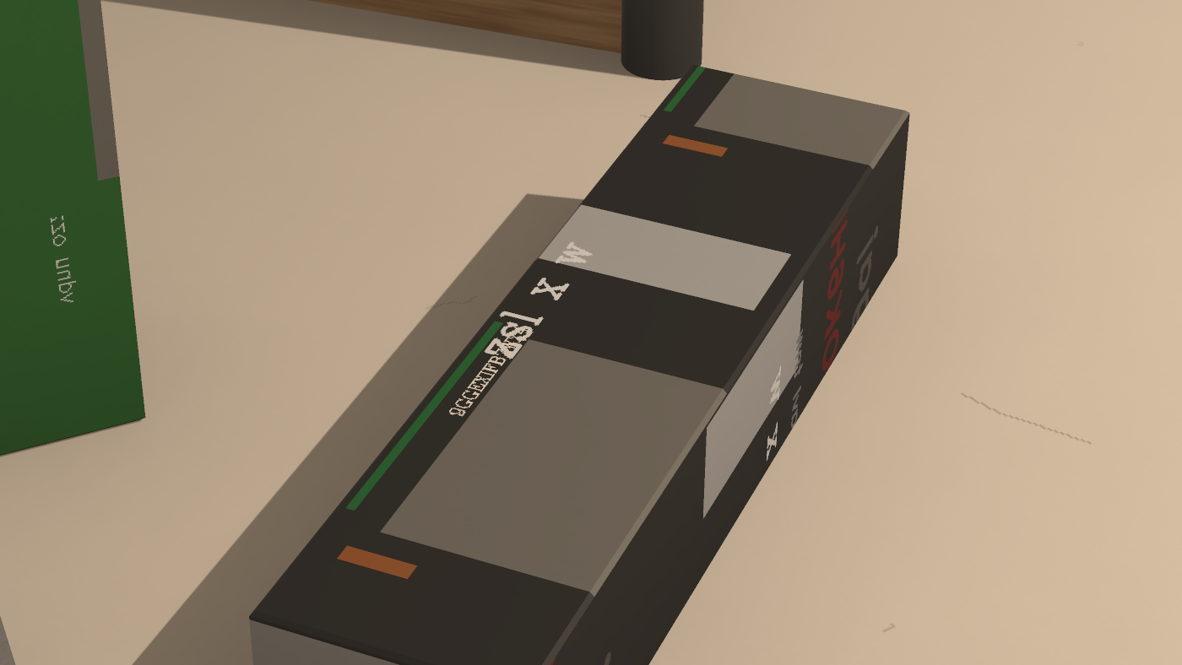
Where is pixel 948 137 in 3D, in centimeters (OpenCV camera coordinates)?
(8.1, -4.4, 62.1)

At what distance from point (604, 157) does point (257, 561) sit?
15.5 centimetres

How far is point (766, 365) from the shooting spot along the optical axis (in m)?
0.500

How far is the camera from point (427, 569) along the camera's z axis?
1.440 feet

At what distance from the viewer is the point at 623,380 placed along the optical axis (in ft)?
1.579

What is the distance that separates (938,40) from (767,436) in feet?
0.585

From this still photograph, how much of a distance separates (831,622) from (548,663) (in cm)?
8.0

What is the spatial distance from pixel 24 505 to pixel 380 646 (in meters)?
0.114

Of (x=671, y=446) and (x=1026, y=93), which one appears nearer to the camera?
(x=671, y=446)

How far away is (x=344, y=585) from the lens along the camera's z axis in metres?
0.435

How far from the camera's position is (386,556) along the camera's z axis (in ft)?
1.448

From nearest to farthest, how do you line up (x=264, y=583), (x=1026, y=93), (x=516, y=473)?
(x=516, y=473) → (x=264, y=583) → (x=1026, y=93)

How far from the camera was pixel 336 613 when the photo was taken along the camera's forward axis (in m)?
0.430

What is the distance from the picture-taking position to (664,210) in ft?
1.728

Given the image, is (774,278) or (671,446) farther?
(774,278)

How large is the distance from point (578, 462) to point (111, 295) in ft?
0.346

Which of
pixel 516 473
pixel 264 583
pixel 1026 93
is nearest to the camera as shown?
pixel 516 473

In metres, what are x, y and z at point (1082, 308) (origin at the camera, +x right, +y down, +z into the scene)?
(0.102, -0.005, 0.566)

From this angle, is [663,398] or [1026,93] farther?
[1026,93]

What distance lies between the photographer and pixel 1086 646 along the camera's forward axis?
0.480 metres

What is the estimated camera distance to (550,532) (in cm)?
44.7

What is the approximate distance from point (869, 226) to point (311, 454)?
121 mm

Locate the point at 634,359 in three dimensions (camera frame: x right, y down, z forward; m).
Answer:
(0.008, 0.005, 0.486)
